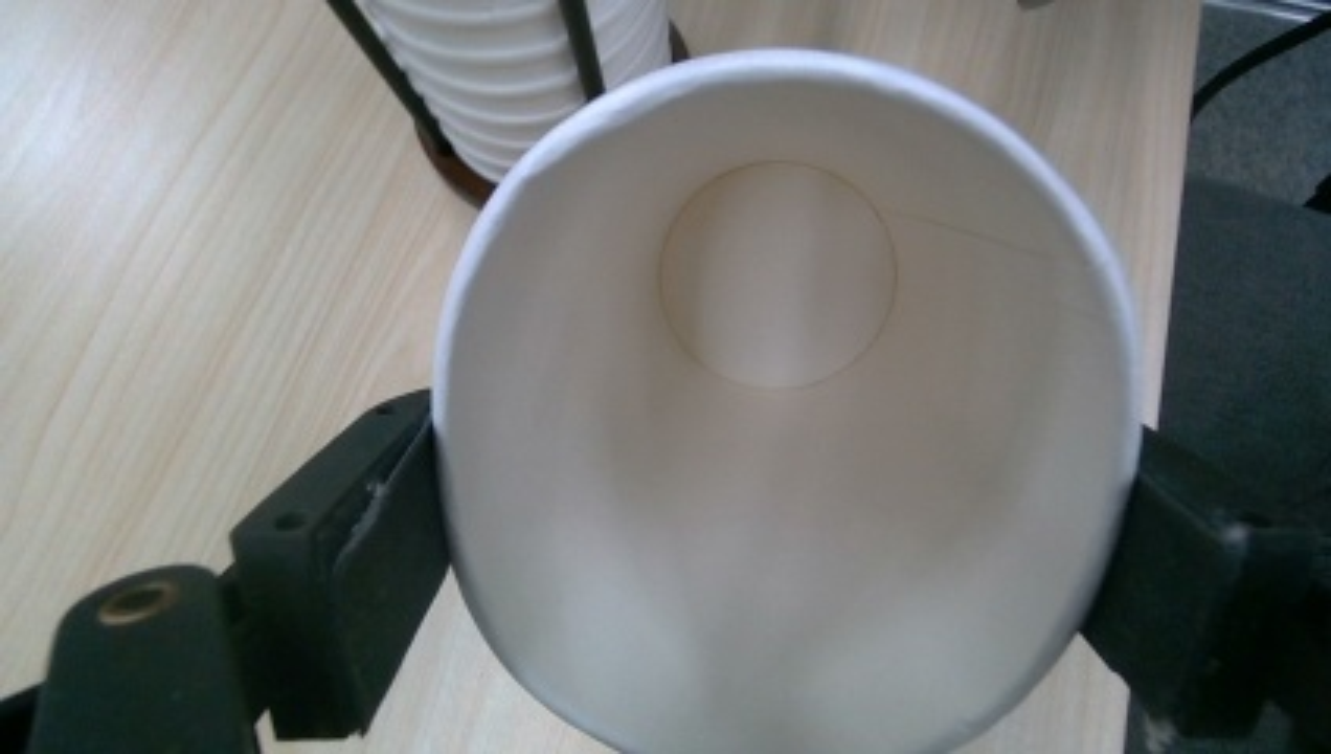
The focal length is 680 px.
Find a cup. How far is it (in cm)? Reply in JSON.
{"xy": [786, 409], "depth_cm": 14.5}
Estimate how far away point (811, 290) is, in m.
0.14
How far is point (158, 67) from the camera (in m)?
0.28
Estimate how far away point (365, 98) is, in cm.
27.2
